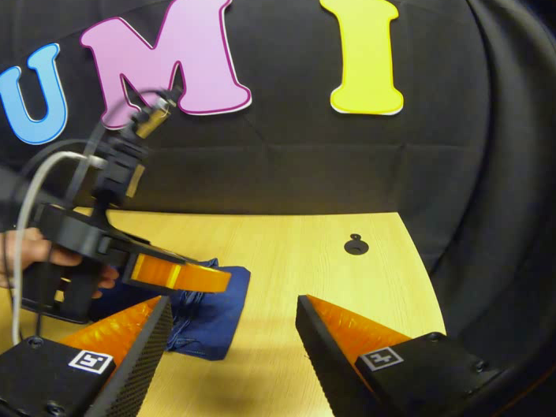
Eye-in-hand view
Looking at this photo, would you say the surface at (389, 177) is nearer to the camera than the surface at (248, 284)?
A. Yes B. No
B
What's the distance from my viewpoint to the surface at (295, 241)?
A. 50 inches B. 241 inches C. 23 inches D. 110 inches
C
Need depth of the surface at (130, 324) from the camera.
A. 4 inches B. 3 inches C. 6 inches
A
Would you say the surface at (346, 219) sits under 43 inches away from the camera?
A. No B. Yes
B
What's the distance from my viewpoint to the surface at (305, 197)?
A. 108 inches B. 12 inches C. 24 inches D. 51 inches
C
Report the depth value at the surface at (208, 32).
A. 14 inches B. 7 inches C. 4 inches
A
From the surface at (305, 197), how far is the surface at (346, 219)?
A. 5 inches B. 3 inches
A
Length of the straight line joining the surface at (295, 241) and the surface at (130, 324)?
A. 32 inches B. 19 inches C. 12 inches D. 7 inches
B
